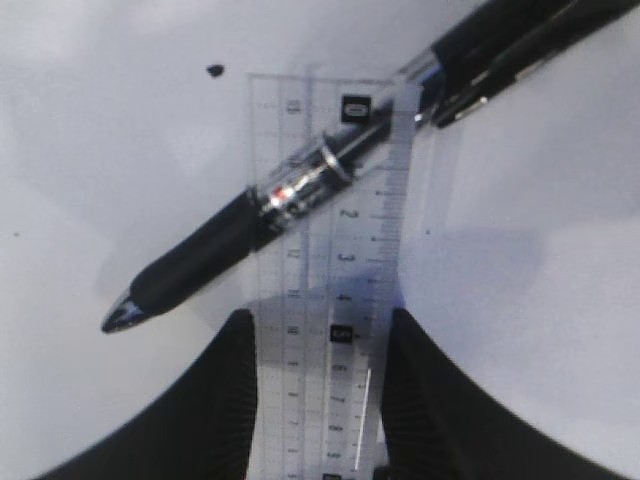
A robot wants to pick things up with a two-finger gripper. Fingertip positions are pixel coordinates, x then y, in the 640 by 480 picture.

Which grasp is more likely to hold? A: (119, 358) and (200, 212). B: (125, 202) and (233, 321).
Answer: B

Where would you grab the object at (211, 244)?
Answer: [[119, 219], [232, 317]]

